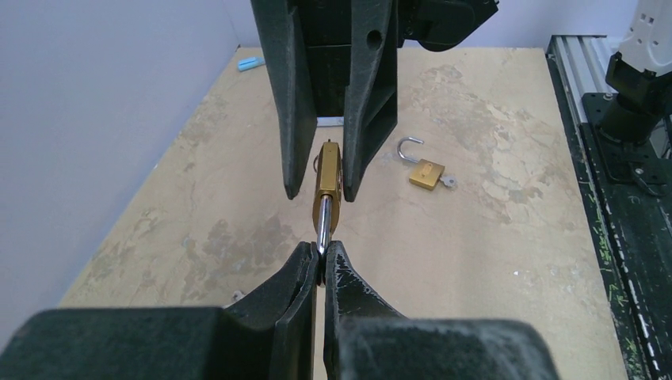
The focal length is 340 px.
How much distance separates the camera from the spot at pixel 584,138?
A. 1.125m
B. 0.541m
B
Which of these two is further from the camera: the spot at pixel 637,141, the spot at pixel 372,125?
A. the spot at pixel 637,141
B. the spot at pixel 372,125
A
Can you tell how far the spot at pixel 606,231 is from the camera?
A. 0.444m
B. 0.924m
A
What is the Euclidean distance between the spot at pixel 479,223 and the spot at pixel 325,268?
A. 0.201m
B. 0.410m
B
